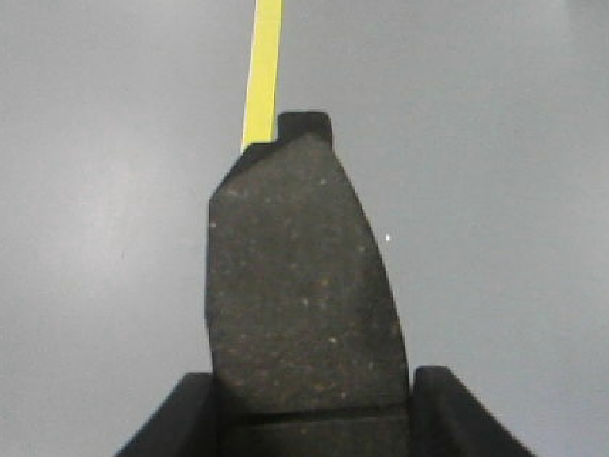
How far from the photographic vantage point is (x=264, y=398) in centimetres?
12.2

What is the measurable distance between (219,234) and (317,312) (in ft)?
0.076

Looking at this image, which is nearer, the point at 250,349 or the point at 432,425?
the point at 432,425

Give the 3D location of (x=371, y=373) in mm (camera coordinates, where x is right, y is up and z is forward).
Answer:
(12, -26, 123)

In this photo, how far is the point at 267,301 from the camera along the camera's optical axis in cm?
12.6

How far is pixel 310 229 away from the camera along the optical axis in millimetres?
129

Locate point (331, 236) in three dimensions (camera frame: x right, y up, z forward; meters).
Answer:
(0.005, -0.001, 0.129)

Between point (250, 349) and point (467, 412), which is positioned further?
point (250, 349)

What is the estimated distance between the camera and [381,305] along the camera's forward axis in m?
0.126

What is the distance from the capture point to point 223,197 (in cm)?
13.1

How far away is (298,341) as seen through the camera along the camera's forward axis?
0.408ft

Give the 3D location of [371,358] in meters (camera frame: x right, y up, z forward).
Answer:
(0.012, -0.023, 0.124)

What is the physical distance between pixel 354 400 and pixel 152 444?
0.139 ft

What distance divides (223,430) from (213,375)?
14 mm

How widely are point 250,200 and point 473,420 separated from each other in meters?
0.057

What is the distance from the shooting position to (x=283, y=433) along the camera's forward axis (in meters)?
0.121

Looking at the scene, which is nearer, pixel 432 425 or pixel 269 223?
pixel 432 425

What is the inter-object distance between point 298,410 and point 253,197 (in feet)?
0.130

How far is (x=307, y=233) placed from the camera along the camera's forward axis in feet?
0.423

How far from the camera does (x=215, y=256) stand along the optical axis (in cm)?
12.9
